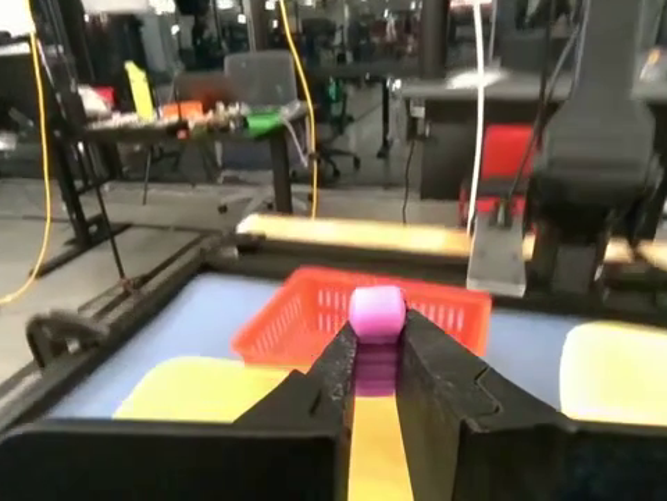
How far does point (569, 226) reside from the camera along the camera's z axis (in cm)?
37.7

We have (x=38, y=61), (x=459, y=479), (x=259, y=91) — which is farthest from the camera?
(x=259, y=91)

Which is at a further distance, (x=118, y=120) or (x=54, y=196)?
(x=54, y=196)

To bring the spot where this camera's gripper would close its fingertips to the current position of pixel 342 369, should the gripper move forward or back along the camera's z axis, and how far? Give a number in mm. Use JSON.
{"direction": "back", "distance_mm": 36}

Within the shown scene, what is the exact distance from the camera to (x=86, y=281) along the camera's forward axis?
227.2 cm

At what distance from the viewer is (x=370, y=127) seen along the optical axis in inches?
131.52

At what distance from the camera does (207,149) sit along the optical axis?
3.33 m

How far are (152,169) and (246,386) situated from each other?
369.0 cm

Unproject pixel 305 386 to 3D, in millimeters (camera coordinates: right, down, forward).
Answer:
(-4, 20, 67)

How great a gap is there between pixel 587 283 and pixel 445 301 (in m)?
0.14

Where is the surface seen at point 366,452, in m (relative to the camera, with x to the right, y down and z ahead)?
(0.019, 0.117, 0.260)

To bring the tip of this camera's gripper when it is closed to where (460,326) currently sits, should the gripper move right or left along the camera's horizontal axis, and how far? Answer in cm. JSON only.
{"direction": "right", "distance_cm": 8.8}

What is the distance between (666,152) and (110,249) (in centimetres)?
269.1

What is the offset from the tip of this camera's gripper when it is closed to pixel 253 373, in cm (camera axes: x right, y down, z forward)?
(-5.1, 5.0, 14.5)

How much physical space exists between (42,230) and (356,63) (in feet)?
8.05

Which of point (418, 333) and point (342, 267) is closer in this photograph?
point (418, 333)

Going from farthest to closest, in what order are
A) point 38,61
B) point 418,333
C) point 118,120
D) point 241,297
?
point 118,120 > point 38,61 > point 241,297 > point 418,333

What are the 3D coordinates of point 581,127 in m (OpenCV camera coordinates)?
(0.185, -0.092, 0.342)

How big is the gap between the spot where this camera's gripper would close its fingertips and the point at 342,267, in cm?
37.3

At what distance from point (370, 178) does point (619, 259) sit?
3.01 meters

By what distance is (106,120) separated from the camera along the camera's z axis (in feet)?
6.54

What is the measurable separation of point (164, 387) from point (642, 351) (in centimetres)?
28.6

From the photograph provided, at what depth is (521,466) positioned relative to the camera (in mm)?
44

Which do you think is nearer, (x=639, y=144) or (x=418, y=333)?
(x=418, y=333)

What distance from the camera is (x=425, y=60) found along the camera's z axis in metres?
0.82

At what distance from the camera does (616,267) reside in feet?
1.37

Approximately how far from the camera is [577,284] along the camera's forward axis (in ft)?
1.27
